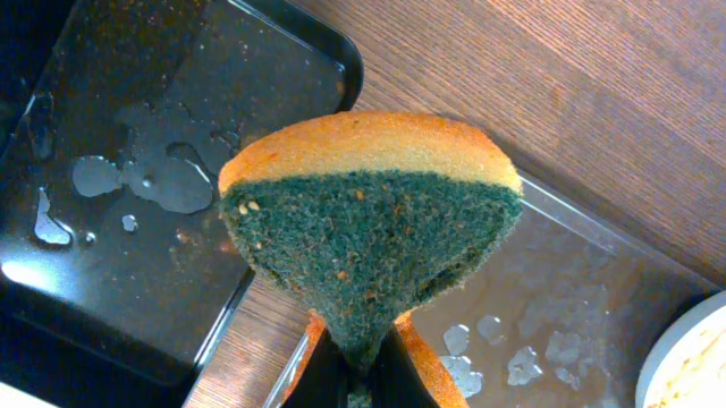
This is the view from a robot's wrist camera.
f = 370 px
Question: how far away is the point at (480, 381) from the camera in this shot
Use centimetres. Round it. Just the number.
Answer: 28

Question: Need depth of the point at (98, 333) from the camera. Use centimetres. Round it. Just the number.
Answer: 25

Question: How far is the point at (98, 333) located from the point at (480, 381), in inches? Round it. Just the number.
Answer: 11

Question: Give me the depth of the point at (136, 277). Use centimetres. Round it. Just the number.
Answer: 25

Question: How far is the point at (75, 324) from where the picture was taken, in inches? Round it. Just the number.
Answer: 10

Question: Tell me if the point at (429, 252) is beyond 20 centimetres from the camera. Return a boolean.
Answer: false

